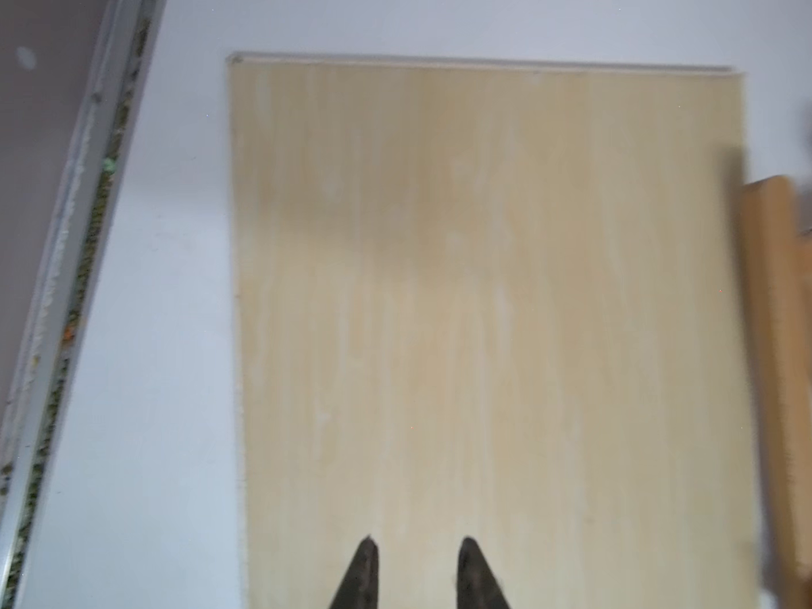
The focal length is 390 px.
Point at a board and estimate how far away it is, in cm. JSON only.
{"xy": [493, 338], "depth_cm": 22.4}
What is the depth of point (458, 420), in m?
0.22
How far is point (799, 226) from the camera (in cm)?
24.8
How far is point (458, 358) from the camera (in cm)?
22.2
